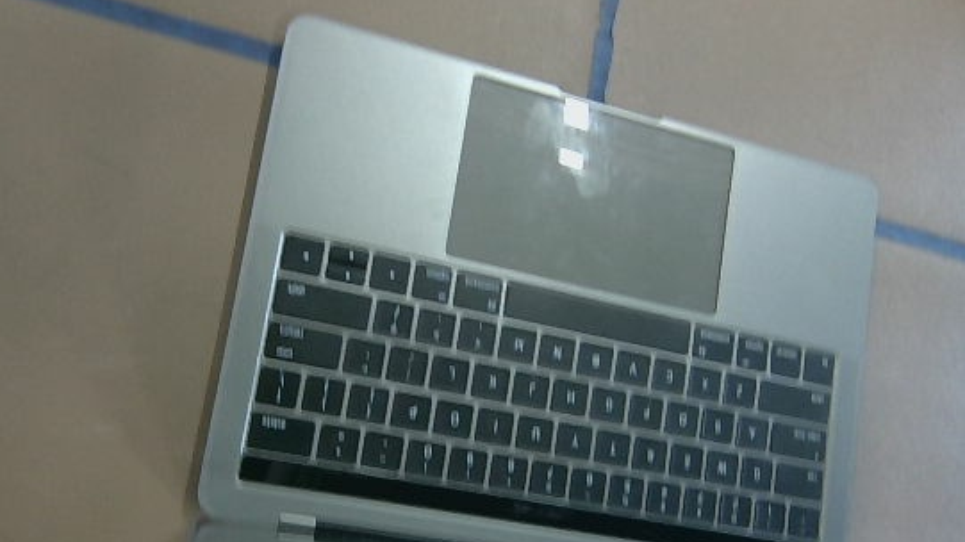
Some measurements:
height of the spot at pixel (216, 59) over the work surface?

The spot at pixel (216, 59) is 0 mm above the work surface.

